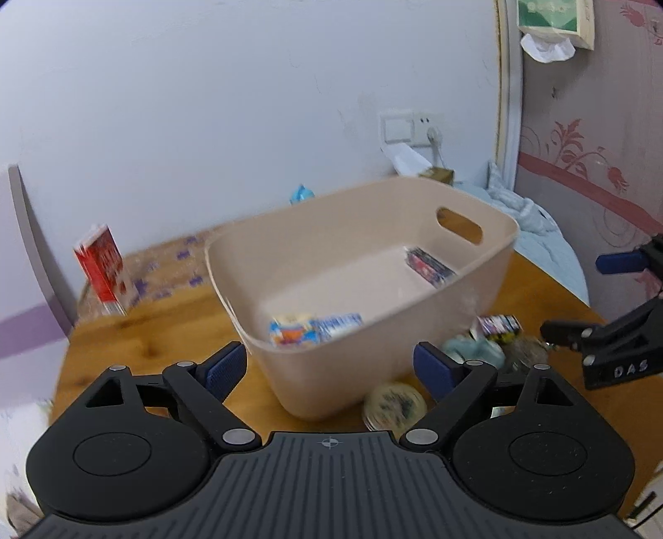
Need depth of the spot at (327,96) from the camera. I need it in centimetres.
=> 55.8 cm.
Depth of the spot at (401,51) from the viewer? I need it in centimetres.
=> 54.5 cm.
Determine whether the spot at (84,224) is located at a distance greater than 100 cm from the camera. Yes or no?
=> No.
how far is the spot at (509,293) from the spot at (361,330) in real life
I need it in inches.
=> 11.3 in.
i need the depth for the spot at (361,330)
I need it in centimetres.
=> 19.2 cm.
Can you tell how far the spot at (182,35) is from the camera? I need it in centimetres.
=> 39.1 cm.
